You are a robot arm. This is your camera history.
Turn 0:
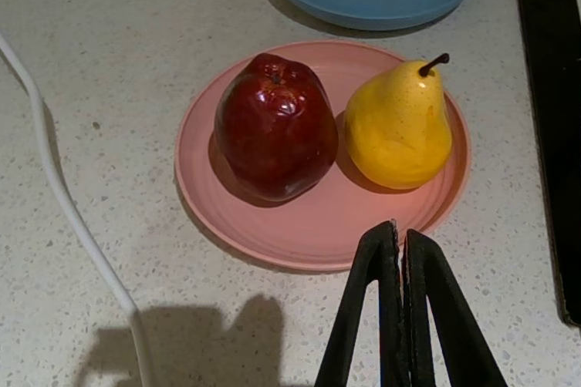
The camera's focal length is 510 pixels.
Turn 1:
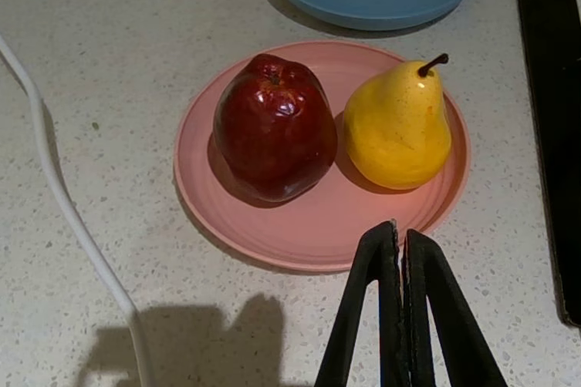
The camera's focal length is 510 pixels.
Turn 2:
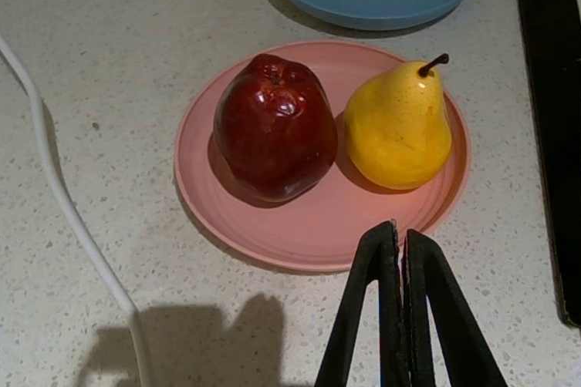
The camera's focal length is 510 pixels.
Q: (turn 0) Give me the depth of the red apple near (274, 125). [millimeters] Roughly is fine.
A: 275 millimetres
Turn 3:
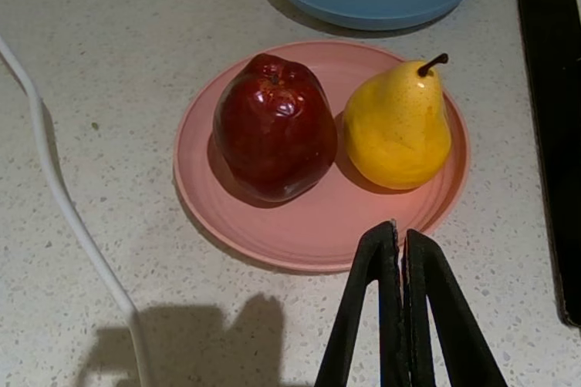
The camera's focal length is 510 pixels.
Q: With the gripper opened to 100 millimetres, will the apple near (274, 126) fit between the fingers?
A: yes
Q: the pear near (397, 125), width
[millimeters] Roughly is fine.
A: 66 millimetres
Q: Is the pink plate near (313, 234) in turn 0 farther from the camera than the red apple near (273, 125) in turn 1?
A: yes
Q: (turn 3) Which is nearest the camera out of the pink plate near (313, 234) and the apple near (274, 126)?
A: the apple
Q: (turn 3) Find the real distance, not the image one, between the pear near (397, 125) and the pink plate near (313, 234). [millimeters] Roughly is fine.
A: 86 millimetres
